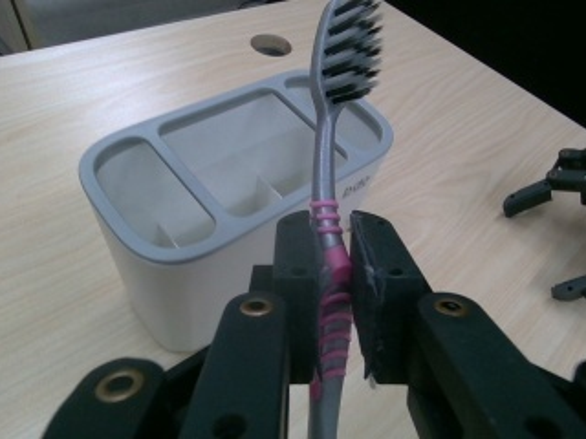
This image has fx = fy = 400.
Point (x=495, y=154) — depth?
Roughly 16.3 in.
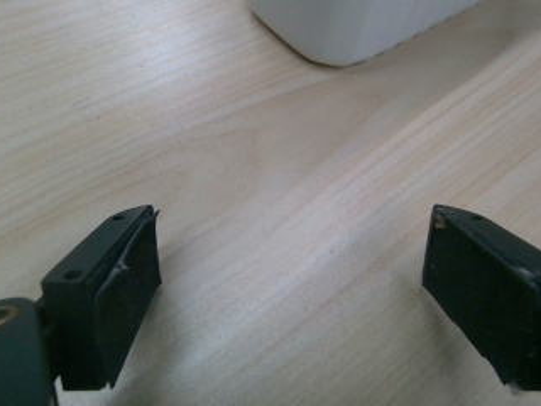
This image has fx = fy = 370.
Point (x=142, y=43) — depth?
Roughly 6.0 in.
